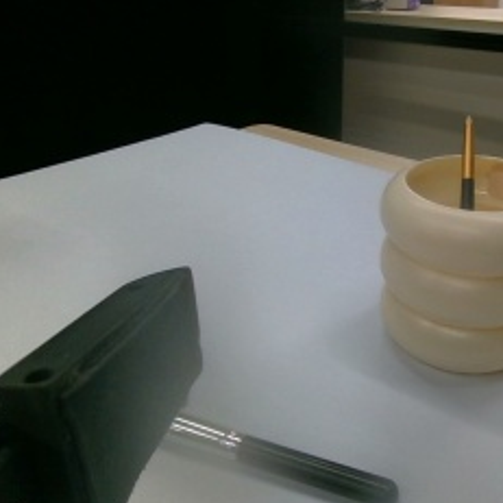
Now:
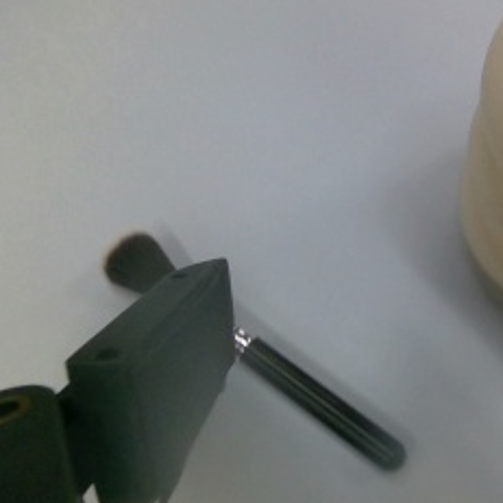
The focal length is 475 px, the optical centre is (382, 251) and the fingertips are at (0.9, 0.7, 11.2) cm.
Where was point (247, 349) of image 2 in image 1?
[236, 441]
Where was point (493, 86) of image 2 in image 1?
[390, 215]
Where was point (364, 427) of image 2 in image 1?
[356, 473]
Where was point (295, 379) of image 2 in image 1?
[284, 452]
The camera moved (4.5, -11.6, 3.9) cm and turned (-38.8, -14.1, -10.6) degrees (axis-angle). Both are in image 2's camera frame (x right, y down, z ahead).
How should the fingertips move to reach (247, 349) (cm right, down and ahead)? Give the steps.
Same point in image 1: (236, 441)
Lens distortion: small
Without the rotation = (236, 441) rotated by (38.8, 14.1, 10.6) degrees = (362, 87)
Parallax in y = 87 - 349 = -262 px
Pixels from centre = 87 - 251 = -164 px
Depth = (focal length * move down - pixels from centre * move ahead) / parallax = (475 * (-11.6) - (-164) * 3.9) / (-262) = (-5510 - (-639.6)) / (-262) = -4870.4 / (-262) = 18.6 cm
Right of the camera = (x - centre x) * depth / focal length = (247 - 382) * 18.6 / 475 = -5.3 cm
Down from the camera = (y - centre y) * depth / focal length = (349 - 251) * 18.6 / 475 = 3.8 cm
From the fingertips = (right, down, depth) - fingertips = (-5.3, 3.8, 18.6) - (0.9, 0.7, 11.2) = (-6.2, 3.1, 7.4) cm
If I closed now, would that point be between the fingertips? no
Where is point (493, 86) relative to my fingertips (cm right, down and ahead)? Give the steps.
Same point in image 1: (390, 215)
Lens distortion: small
Without the rotation = (390, 215) rotated by (38.8, 14.1, 10.6) degrees = (590, -188)
Parallax in y = -188 - 86 = -274 px
Pixels from centre = -188 - 251 = -439 px
Depth = (focal length * move down - pixels from centre * move ahead) / parallax = (475 * (-11.6) - (-439) * 3.9) / (-274) = (-5510 - (-1712.1)) / (-274) = -3797.9 / (-274) = 13.9 cm
Right of the camera = (x - centre x) * depth / focal length = (493 - 382) * 13.9 / 475 = 3.2 cm
Down from the camera = (y - centre y) * depth / focal length = (86 - 251) * 13.9 / 475 = -4.8 cm
From the fingertips = (right, down, depth) - fingertips = (3.2, -4.8, 13.9) - (0.9, 0.7, 11.2) = (2.3, -5.5, 2.7) cm
If I closed now, would that point be between the fingertips? no
